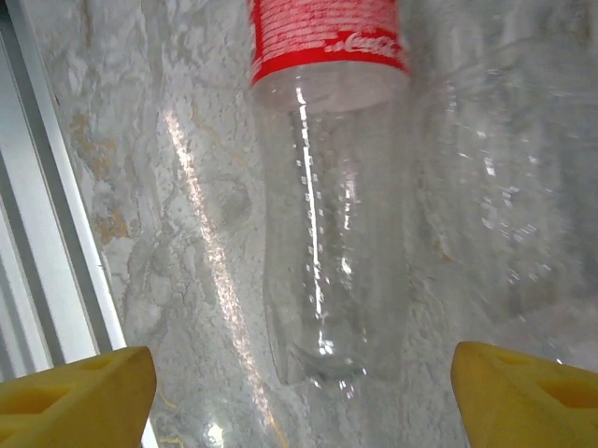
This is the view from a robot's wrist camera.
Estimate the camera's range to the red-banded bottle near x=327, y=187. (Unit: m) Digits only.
0.179

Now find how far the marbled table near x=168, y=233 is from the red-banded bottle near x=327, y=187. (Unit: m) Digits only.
0.086

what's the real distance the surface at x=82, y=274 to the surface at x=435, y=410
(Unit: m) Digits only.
0.196

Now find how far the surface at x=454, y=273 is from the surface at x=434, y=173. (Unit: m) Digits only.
0.049

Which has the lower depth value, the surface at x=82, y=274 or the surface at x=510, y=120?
surface at x=510, y=120

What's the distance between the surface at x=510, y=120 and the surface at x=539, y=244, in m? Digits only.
0.059

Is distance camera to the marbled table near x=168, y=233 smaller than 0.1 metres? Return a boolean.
False

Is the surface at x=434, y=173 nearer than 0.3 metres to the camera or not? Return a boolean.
True

